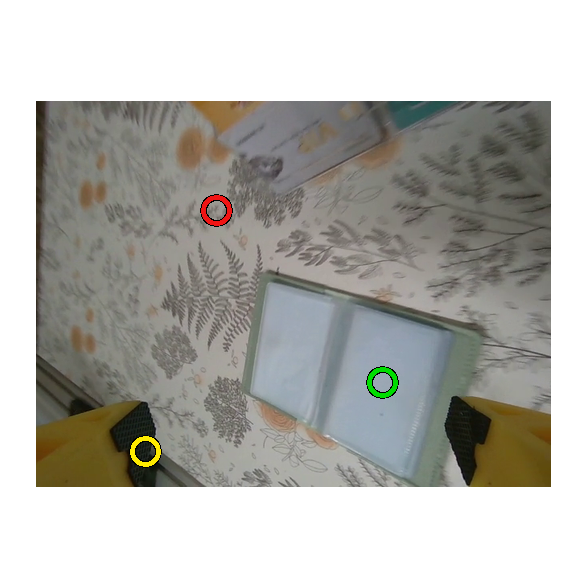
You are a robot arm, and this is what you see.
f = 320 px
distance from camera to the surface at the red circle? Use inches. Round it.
11 inches
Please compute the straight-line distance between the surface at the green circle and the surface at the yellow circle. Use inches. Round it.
6 inches
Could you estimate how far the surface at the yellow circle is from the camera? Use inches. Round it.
4 inches
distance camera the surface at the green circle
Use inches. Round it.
8 inches
